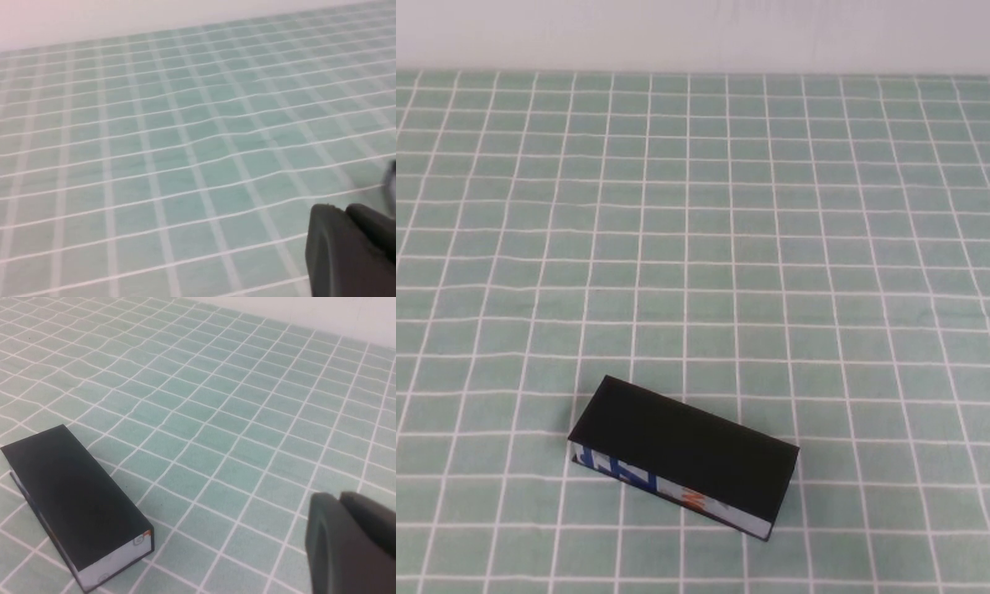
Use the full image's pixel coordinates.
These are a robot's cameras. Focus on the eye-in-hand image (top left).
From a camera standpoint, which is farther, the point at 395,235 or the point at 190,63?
the point at 190,63

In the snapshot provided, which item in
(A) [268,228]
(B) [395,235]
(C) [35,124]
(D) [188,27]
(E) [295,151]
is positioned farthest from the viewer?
(D) [188,27]

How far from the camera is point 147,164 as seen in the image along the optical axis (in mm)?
420

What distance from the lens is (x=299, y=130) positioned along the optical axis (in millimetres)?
451

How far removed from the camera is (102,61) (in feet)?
2.06

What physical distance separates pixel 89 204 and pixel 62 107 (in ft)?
0.66

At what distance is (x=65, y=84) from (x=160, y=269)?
37.0 centimetres

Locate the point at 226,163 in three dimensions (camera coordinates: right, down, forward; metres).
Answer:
(0.034, 0.007, 0.413)

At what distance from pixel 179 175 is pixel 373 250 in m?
0.33

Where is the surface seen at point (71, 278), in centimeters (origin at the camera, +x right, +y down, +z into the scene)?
(-10.3, 10.1, 31.4)

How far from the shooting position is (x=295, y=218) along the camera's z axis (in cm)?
34.7

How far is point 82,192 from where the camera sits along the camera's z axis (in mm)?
394

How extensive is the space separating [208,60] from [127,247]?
0.37 metres

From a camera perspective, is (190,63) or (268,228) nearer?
(268,228)

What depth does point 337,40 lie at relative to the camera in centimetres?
63.4

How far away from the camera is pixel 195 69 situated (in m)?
0.59

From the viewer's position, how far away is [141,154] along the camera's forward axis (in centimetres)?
43.6
